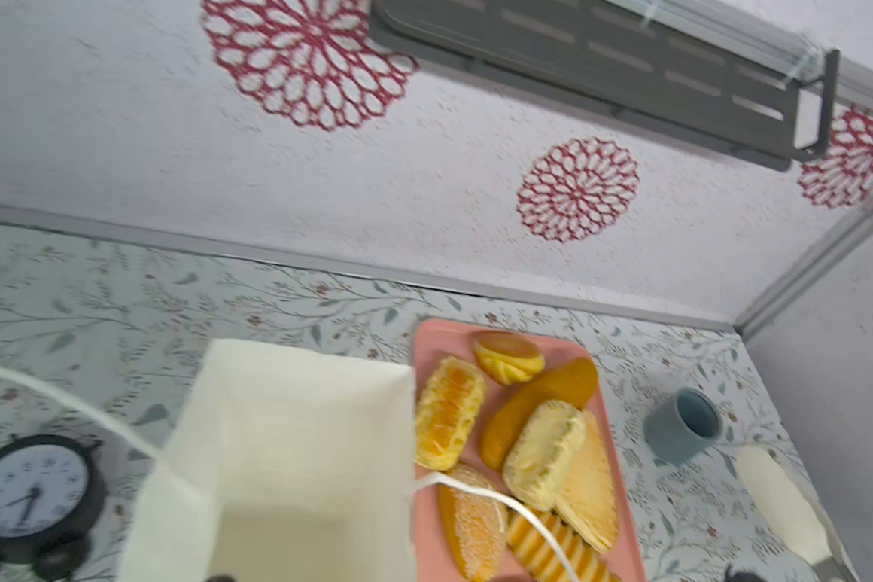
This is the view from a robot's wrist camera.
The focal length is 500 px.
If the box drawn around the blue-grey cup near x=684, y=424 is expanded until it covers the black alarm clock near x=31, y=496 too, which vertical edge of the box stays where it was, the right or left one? right
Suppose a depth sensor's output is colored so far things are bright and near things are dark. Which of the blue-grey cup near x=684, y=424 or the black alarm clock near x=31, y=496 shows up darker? the black alarm clock
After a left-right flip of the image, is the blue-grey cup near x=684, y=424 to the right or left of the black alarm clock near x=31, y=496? left
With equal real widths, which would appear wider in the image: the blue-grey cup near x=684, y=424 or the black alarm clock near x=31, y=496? the black alarm clock
